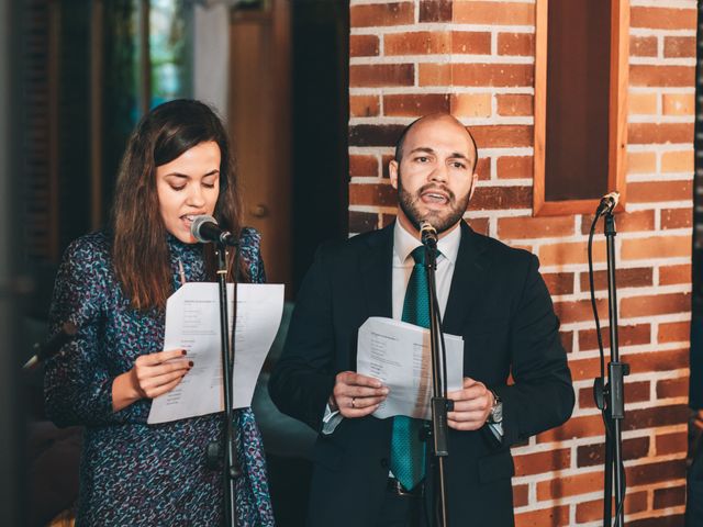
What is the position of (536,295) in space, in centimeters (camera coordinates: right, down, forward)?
(43, 8, 249)

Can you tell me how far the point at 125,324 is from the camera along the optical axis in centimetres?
231

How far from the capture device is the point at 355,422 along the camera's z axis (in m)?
2.45

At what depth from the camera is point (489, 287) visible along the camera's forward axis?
246 centimetres

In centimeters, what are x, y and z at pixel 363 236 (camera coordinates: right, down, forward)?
(3, -7, 258)

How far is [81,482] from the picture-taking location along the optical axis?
7.72 ft

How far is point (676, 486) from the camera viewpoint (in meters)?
3.33

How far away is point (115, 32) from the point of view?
8.30m

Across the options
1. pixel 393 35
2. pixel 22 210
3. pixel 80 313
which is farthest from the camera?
pixel 393 35

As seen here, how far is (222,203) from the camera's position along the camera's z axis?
8.29ft

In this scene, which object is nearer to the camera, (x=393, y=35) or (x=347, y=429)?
(x=347, y=429)

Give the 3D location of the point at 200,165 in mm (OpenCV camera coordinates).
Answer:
(-336, -218, 2367)

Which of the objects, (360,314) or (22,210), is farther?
(360,314)

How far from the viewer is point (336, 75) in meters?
7.13

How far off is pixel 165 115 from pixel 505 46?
3.35 feet

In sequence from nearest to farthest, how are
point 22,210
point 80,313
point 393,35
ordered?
1. point 22,210
2. point 80,313
3. point 393,35

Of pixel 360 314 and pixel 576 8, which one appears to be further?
pixel 576 8

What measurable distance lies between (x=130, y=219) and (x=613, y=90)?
151 cm

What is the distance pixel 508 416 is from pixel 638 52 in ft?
4.34

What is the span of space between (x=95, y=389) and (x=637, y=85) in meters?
1.83

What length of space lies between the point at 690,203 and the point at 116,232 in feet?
5.98

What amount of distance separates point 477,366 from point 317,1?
5.11 m

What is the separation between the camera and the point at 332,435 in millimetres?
2473
